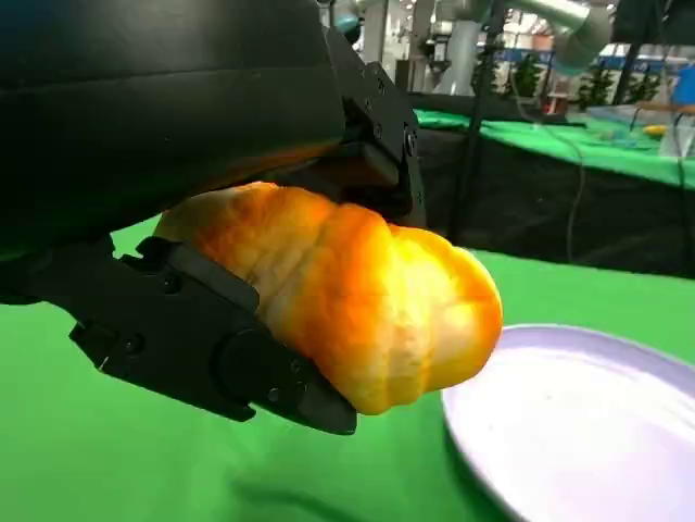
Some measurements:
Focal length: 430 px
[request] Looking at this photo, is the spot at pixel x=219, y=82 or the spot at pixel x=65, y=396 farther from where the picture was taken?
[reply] The spot at pixel x=65, y=396.
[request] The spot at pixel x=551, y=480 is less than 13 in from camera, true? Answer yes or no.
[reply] Yes.
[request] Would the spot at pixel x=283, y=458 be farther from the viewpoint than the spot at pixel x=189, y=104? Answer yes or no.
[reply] Yes.
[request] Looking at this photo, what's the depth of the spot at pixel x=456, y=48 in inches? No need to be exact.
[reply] 63 in.
